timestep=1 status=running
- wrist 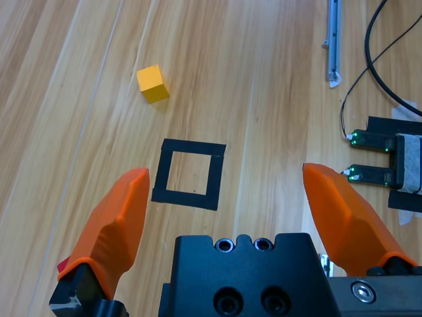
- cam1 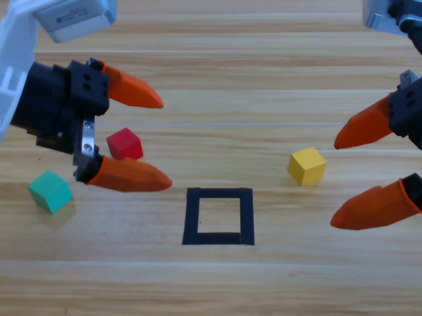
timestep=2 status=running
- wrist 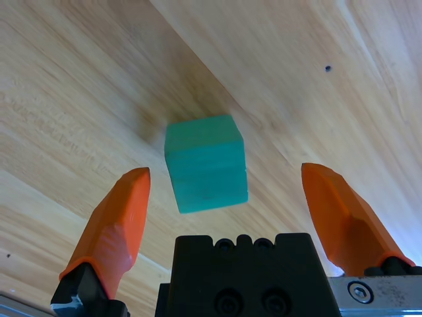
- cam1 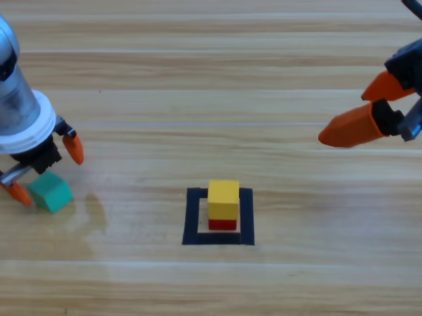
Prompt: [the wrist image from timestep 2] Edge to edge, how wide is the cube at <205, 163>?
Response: About 4.0 cm across.

